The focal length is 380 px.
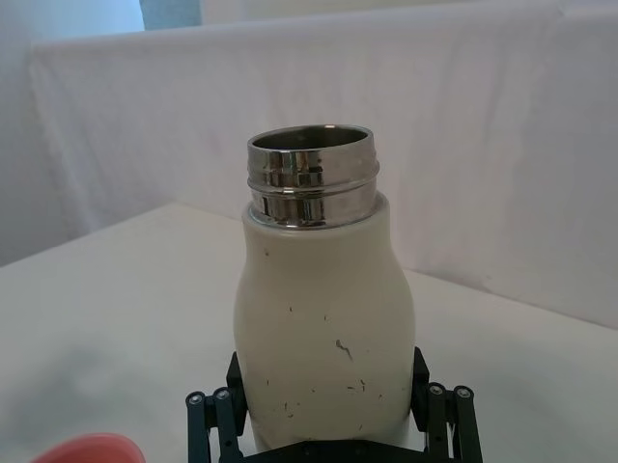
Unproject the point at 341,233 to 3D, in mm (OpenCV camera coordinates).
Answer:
(9, -1, 114)

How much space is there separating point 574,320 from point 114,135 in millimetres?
795

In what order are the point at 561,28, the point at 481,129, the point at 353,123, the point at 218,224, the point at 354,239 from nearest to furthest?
the point at 354,239 < the point at 561,28 < the point at 481,129 < the point at 353,123 < the point at 218,224

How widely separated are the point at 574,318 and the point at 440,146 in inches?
9.11

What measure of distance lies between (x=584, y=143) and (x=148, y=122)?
633mm

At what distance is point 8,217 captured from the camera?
0.822 metres

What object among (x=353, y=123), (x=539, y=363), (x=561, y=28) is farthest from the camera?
(x=353, y=123)

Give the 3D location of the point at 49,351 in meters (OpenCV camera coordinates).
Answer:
(-0.265, 0.115, 0.380)

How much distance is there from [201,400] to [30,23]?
951 millimetres

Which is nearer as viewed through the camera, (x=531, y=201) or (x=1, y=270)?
(x=531, y=201)

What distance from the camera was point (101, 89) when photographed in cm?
69.6

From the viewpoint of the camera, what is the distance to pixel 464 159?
15.53 inches

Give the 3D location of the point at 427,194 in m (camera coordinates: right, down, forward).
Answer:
(0.132, -0.050, 0.435)

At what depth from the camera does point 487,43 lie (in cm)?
34.3

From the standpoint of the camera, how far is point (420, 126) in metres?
0.407

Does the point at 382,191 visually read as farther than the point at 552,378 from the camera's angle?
Yes

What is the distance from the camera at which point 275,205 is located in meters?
0.116

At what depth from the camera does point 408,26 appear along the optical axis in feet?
1.237

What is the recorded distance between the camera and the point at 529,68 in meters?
0.331

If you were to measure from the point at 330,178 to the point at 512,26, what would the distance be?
0.322 metres

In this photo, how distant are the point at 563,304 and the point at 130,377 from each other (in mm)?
439

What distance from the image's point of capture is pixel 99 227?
3.038 ft
